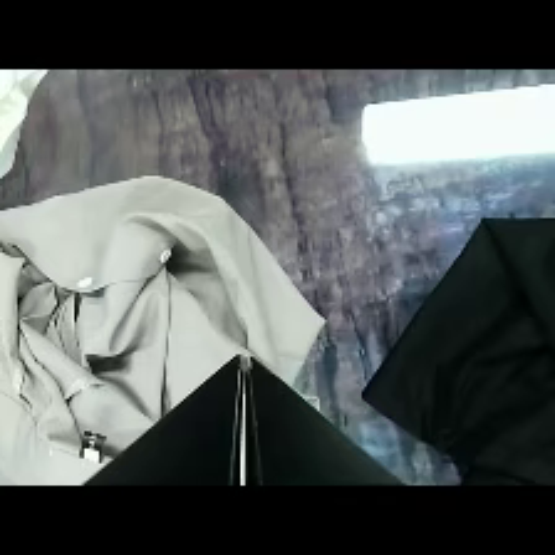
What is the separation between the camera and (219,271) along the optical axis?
0.45 meters

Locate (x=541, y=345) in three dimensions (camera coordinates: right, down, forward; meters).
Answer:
(0.202, 0.025, 0.383)

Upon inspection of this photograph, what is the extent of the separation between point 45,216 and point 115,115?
0.365 feet

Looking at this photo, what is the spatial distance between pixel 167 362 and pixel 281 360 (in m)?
0.09

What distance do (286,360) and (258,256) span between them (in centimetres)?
8.6

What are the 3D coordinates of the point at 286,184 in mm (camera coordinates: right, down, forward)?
(36, -99, 454)

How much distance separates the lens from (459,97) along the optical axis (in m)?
0.42

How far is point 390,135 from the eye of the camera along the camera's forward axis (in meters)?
0.43

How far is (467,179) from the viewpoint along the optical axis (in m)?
0.41

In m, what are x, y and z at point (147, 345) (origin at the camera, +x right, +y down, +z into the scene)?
(-0.074, 0.030, 0.454)

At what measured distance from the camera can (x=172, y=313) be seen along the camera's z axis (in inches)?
17.97

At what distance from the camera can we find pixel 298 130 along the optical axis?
1.497 ft

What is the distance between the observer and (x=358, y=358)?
0.42m

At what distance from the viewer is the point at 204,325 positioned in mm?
444

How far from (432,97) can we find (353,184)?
3.34 inches

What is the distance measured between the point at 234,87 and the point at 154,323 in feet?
0.69

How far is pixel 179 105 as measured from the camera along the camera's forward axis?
49.3 centimetres

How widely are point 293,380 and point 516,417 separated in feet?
0.51

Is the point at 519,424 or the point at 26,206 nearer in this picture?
the point at 519,424
